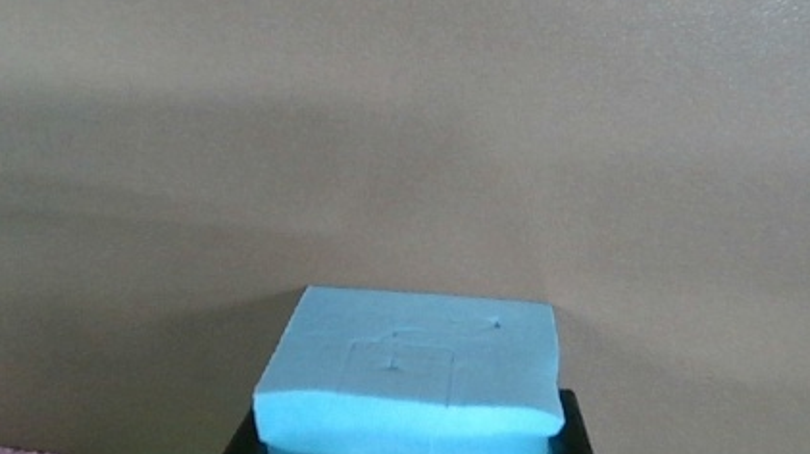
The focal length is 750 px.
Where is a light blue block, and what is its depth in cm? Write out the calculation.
Position in the image: (410, 412)
Opposite edges: (272, 451), (547, 451)
Size in the image = 547 - 272 = 275 px
Physical size ≈ 4.9 cm
Distance from the camera = focal length × physical size / size in the image = 750 × 4.9 / 275 = 13.4 cm
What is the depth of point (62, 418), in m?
0.192
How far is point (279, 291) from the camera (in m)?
0.186
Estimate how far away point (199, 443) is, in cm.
19.3
